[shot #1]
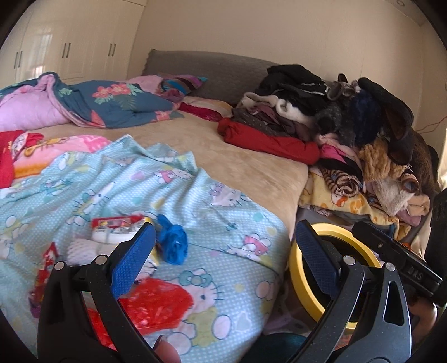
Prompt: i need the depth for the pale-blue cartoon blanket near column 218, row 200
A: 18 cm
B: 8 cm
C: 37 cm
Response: C

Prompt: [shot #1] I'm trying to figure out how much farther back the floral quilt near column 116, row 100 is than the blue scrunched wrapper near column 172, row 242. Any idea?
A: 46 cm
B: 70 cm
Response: A

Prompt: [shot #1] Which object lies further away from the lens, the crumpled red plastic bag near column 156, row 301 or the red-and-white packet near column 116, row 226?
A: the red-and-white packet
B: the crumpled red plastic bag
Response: A

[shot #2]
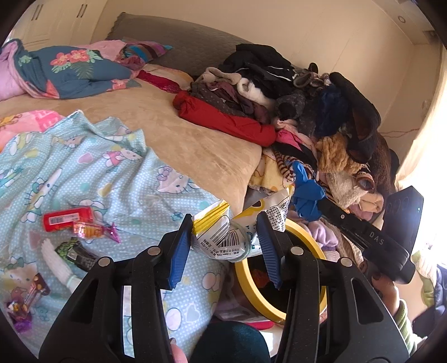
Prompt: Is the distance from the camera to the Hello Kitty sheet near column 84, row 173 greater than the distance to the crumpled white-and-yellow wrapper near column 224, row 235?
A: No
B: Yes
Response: B

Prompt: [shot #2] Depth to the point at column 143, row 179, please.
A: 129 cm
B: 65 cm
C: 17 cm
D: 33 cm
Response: D

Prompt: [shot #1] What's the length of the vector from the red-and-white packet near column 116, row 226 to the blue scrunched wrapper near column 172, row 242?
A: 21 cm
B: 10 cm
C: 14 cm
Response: B

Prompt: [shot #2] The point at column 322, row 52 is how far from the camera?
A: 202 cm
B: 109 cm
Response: B

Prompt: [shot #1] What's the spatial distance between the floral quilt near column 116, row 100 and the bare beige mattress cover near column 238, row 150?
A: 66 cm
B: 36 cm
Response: A

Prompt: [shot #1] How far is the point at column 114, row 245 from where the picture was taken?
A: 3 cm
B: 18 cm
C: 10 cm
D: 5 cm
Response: B

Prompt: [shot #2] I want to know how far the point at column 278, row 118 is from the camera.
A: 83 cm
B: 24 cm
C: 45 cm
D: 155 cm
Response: A

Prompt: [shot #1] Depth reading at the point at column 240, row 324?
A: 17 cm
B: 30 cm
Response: A

